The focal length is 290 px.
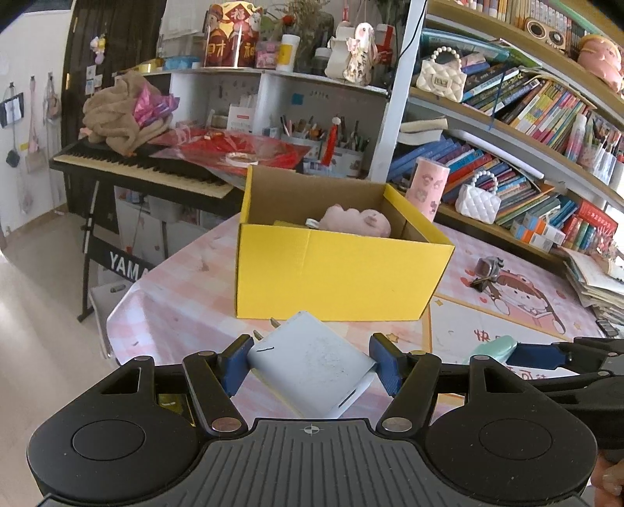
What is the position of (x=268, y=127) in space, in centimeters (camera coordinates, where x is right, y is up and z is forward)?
(-15.3, 48.9, 91.1)

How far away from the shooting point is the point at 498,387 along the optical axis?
7.1 centimetres

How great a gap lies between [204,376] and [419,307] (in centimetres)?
32.6

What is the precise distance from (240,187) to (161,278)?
0.293 m

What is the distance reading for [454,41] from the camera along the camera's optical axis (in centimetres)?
51.4

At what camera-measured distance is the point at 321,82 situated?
2.661ft

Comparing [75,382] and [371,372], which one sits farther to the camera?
[75,382]

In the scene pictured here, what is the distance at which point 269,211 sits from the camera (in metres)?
0.467

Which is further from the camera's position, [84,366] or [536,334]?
[84,366]

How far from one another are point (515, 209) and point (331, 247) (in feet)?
2.454

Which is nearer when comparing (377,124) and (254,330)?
(254,330)

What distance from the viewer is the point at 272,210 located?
1.531 feet

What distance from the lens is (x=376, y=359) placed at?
126 mm

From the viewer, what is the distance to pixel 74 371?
851 mm

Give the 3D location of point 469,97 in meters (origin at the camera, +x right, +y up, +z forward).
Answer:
(0.423, 0.465, 0.605)

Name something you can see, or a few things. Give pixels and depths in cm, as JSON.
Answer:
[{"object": "pink cylinder", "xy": [427, 187], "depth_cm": 60.5}, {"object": "white plug-in charger", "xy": [312, 367], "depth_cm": 12.2}, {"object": "keyboard piano", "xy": [144, 168], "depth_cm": 65.8}, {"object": "black binder clip", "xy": [488, 271], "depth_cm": 50.7}, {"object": "pink plush toy", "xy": [357, 222], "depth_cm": 41.8}, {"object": "yellow cardboard box", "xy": [335, 273], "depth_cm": 30.2}]

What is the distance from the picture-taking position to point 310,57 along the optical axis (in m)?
0.729

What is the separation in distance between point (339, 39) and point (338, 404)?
0.753m
